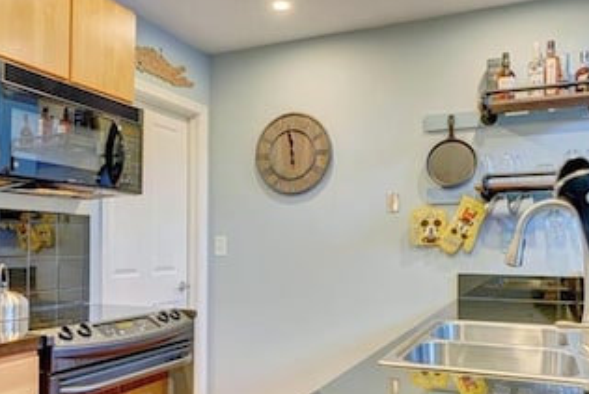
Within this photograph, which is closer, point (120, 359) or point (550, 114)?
point (120, 359)

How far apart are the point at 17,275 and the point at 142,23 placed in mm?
1528

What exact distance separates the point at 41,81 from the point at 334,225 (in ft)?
5.85

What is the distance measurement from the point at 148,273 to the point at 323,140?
1.28 meters

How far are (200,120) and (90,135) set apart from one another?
1443 millimetres

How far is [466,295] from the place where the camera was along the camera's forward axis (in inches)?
111

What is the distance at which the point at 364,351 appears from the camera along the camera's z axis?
305 centimetres

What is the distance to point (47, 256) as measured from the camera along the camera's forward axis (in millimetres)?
2450

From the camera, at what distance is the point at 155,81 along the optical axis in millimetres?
3134

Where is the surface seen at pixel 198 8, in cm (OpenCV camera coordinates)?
(-50, -97, 291)

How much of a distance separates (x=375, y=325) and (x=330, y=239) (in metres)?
0.56

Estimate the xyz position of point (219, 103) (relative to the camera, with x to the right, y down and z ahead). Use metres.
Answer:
(-0.49, -0.59, 3.59)

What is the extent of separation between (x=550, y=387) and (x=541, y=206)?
543 mm

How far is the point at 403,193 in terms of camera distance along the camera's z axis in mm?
3041

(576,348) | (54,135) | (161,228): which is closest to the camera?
(576,348)

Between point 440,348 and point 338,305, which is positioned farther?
point 338,305

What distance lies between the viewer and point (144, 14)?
9.80ft

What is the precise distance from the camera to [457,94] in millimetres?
2960

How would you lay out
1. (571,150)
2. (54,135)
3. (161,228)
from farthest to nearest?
(161,228) > (571,150) > (54,135)

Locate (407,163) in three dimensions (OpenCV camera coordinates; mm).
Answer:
(626, -177, 3049)

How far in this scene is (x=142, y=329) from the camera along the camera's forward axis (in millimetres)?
2013

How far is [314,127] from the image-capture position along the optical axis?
3.30 meters
